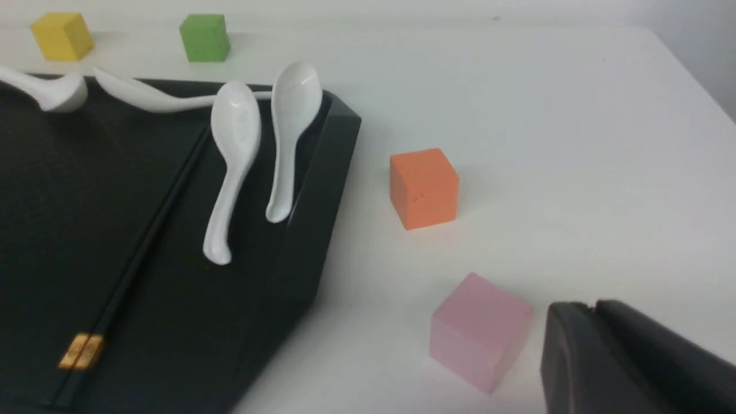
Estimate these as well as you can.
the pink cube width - 4.4 cm.
